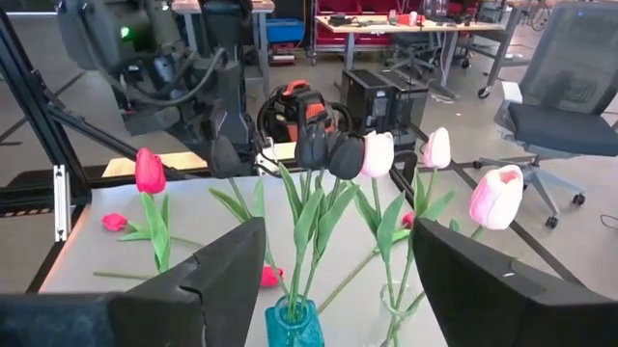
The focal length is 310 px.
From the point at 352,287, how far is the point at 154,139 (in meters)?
2.45

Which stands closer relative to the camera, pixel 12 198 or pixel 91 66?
pixel 91 66

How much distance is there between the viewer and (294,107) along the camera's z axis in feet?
6.22

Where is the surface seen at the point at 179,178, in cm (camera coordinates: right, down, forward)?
(-30.3, 0.8, 71.7)

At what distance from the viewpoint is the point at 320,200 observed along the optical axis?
1.024 feet

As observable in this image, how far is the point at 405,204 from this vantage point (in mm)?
714

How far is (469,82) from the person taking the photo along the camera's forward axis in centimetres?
381.0

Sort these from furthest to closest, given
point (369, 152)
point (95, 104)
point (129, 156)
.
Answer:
point (95, 104) → point (129, 156) → point (369, 152)

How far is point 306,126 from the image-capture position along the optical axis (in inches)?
11.72

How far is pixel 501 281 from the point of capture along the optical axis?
0.207 feet

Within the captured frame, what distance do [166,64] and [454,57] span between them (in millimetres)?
4493

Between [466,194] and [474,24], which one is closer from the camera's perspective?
[466,194]

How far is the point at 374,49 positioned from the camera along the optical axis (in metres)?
3.98

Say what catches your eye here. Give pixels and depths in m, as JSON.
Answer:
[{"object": "flowers", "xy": [332, 153], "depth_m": 0.295}]

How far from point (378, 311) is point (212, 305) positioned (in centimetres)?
49.0

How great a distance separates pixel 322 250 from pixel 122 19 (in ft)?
1.01

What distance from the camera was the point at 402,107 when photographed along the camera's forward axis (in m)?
2.32

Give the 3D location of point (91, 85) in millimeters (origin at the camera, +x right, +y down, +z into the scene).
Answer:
(-2411, -992, 3386)
